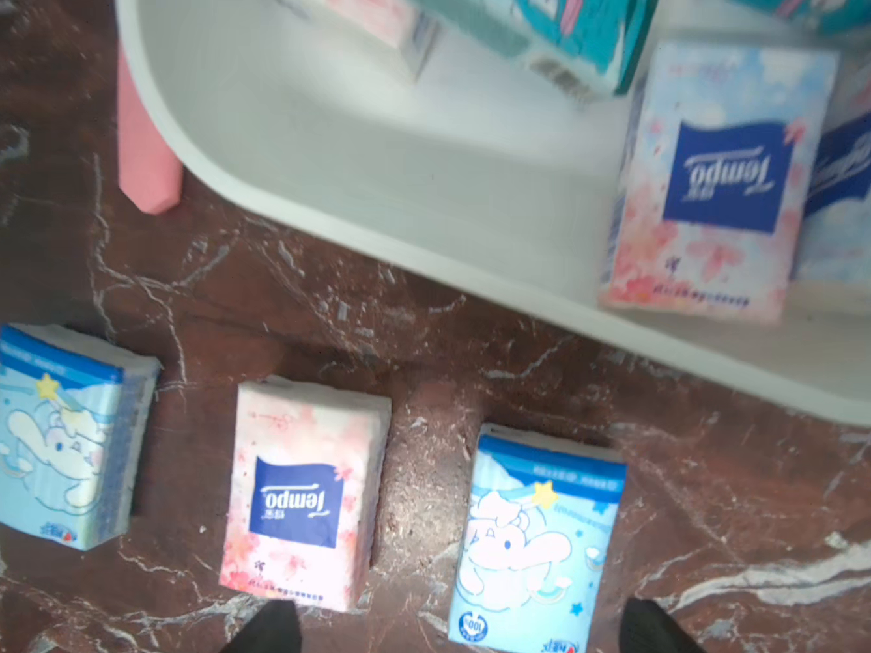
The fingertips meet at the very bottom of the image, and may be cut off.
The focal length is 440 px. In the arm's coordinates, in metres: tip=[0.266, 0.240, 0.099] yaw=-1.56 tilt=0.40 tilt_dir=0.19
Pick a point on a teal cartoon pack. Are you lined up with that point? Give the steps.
Teal cartoon pack: at (566, 31)
Going straight down, the gripper lands at: (473, 511)
Gap right in the image ~ 0.026 m
Gap up in the image ~ 0.139 m
Image right, in the arm's axes = (cos(yaw), sin(yaw)) = (cos(-1.56), sin(-1.56)) = (0.011, -1.000)
Image up, in the arm's axes = (-sin(yaw), cos(yaw)) = (1.000, 0.011)
Move = gap right * image right + gap up * image up = 0.026 * (0.011, -1.000) + 0.139 * (1.000, 0.011) = (0.139, -0.024) m
Goal = tip + move = (0.266, 0.240) + (0.139, -0.024) = (0.405, 0.216) m
Distance to move = sqrt(0.139**2 + (-0.024)**2) = 0.141 m
Lined up (within 0.02 m)? 0.141 >= 0.02, so no
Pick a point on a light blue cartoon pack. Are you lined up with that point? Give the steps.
Light blue cartoon pack: at (548, 487)
Going straight down, the gripper lands at: (473, 511)
Gap right in the image ~ 0.026 m
Gap up in the image ~ 0.010 m
Image right, in the arm's axes = (cos(yaw), sin(yaw)) = (cos(-1.56), sin(-1.56)) = (0.011, -1.000)
Image up, in the arm's axes = (-sin(yaw), cos(yaw)) = (1.000, 0.011)
Move = gap right * image right + gap up * image up = 0.026 * (0.011, -1.000) + 0.010 * (1.000, 0.011) = (0.010, -0.026) m
Goal = tip + move = (0.266, 0.240) + (0.010, -0.026) = (0.276, 0.214) m
Distance to move = sqrt(0.010**2 + (-0.026)**2) = 0.028 m
Lined up (within 0.02 m)? 0.028 >= 0.02, so no
